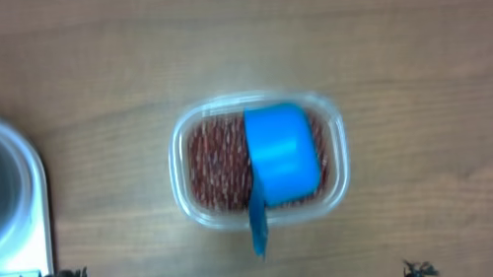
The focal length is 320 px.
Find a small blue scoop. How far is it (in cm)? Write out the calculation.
Pixel: (282, 152)
Opposite edges: (253, 180), (319, 177)
Apparent size = √((319 − 253)² + (180 − 177)²) = 66 px
Physical size ≈ 5.4 cm
Distance = focal length × physical size ÷ apparent size = 320 × 5.4 ÷ 66 = 26.2 cm
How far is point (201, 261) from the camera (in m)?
0.354
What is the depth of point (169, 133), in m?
0.356
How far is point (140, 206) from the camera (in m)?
0.352
